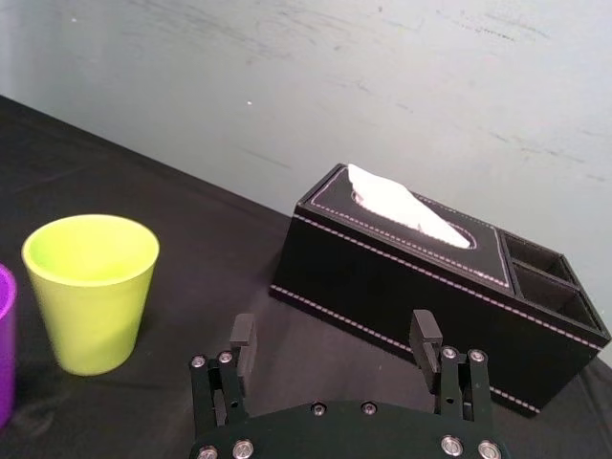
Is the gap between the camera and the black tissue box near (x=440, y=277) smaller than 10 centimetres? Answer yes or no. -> no
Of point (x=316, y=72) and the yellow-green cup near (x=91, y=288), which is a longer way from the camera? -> point (x=316, y=72)
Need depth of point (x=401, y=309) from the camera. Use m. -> 0.295 metres
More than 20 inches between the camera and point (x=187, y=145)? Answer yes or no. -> yes
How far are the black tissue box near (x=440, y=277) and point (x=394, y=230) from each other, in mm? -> 50 millimetres
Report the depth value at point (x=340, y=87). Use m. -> 0.624 metres
